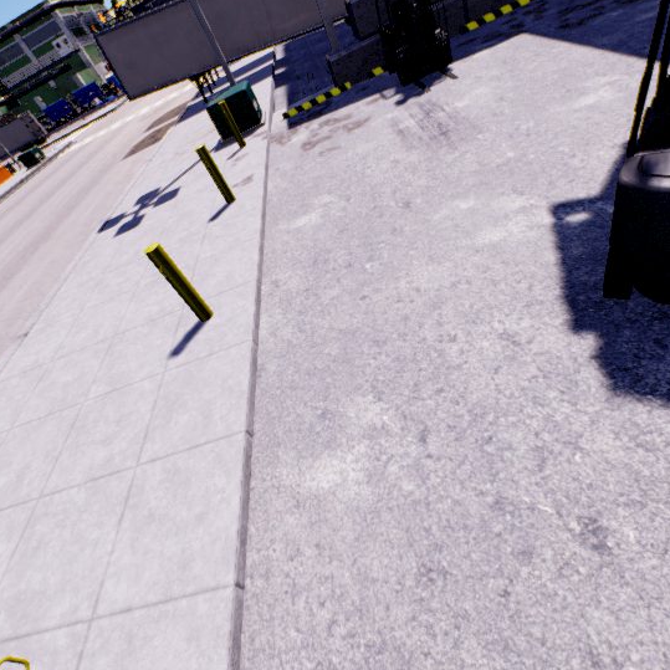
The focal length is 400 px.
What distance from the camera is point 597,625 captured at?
2.15 m

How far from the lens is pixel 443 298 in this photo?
426 cm

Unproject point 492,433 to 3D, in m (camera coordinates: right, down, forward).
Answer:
(1.20, 0.75, 3.07)

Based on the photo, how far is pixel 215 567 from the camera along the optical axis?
2.98 meters

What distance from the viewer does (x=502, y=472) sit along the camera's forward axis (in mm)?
2848

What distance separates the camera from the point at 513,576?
242 cm

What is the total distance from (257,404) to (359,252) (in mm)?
2537

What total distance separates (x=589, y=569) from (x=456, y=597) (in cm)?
77

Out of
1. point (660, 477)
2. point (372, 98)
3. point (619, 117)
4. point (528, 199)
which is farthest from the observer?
point (372, 98)

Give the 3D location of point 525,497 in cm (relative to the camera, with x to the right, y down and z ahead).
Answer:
(126, 108, 269)

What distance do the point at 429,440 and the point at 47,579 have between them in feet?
11.6

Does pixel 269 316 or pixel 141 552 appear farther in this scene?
pixel 269 316

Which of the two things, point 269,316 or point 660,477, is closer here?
point 660,477

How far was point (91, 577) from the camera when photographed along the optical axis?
331cm

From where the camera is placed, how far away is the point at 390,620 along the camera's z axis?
8.17 feet

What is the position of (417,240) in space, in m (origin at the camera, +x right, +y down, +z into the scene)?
(1.06, -1.23, 5.17)

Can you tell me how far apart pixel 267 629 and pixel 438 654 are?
44.5 inches

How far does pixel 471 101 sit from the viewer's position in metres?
7.65

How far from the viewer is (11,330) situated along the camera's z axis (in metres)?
8.79

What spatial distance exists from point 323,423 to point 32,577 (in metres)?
2.95

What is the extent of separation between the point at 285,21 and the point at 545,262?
65.2 feet

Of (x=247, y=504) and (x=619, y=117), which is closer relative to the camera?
(x=247, y=504)

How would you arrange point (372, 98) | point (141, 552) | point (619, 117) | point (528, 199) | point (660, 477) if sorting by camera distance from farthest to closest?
point (372, 98) → point (619, 117) → point (528, 199) → point (141, 552) → point (660, 477)
